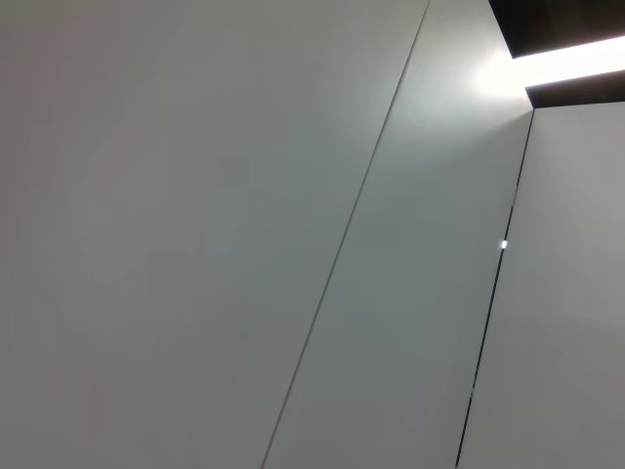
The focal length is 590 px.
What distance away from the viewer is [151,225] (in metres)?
0.438

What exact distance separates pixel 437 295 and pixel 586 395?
22.9cm

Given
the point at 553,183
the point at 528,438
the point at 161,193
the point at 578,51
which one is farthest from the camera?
the point at 578,51

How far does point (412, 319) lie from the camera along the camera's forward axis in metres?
0.741

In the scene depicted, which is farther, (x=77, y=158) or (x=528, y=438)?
(x=528, y=438)

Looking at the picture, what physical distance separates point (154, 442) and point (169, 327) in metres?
0.082

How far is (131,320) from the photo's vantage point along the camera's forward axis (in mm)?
422

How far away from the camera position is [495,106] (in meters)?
0.982

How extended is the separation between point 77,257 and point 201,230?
107 millimetres

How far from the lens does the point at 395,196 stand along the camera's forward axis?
0.715 metres

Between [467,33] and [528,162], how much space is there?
0.289m

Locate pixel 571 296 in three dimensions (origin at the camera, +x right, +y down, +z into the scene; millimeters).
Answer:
(387, 87, 874)

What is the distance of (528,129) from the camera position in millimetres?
1115

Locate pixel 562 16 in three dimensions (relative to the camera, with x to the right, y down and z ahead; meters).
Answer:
(1.175, -1.017, 2.759)

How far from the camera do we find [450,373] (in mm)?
822

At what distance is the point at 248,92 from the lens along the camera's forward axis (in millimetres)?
520

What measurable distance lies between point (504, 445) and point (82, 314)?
2.086ft

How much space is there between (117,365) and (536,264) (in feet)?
2.363

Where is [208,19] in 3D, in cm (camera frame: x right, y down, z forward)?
(-7.9, -17.8, 48.8)

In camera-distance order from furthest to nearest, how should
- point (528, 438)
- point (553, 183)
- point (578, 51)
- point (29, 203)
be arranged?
1. point (578, 51)
2. point (553, 183)
3. point (528, 438)
4. point (29, 203)

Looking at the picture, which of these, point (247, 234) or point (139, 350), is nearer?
point (139, 350)

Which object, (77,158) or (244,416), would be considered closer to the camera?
(77,158)

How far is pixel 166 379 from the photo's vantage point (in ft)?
1.456
